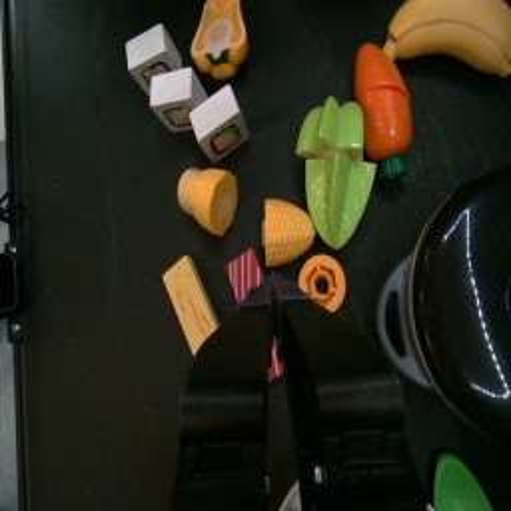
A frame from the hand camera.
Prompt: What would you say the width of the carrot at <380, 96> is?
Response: 3.4 cm

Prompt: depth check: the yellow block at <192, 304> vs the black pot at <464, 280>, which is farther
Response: the yellow block

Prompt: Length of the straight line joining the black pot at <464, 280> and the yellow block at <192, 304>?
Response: 18.5 cm

